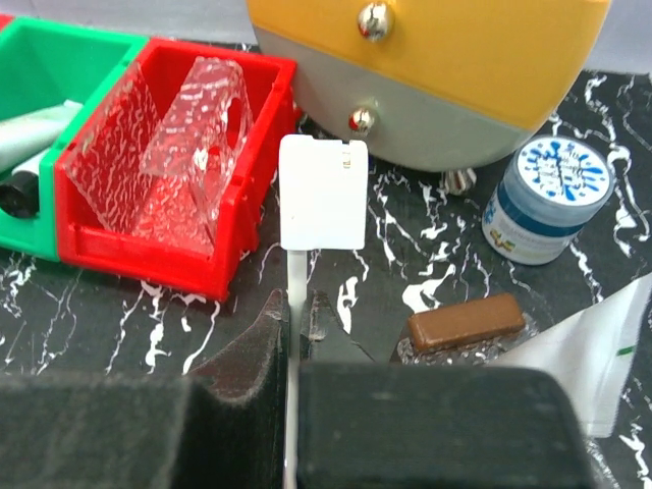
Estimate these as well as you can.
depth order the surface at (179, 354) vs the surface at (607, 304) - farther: The surface at (179, 354)
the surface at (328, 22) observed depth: 289 mm
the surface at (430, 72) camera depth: 275 mm
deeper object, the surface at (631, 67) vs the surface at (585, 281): The surface at (631, 67)
